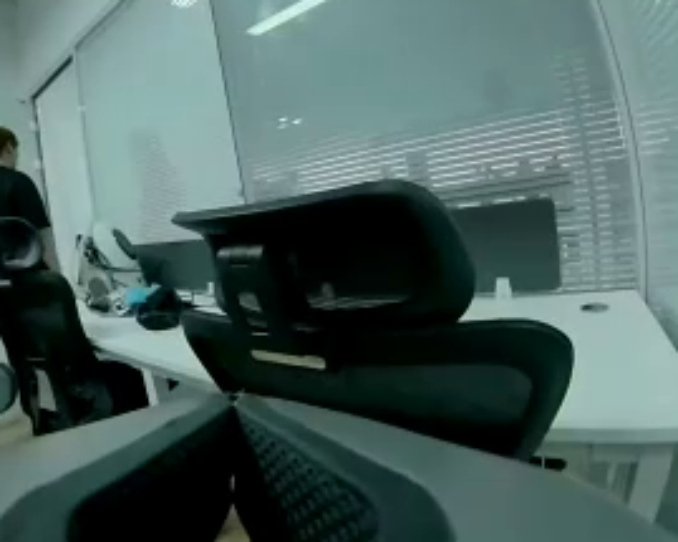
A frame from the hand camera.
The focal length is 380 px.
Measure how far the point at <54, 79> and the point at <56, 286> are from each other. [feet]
approximately 7.1 ft

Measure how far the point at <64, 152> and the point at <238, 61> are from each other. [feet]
approximately 5.9 ft

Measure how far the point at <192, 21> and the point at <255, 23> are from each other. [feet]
approximately 1.2 ft

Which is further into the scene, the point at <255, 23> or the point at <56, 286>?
the point at <255, 23>

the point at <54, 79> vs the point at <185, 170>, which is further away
the point at <54, 79>

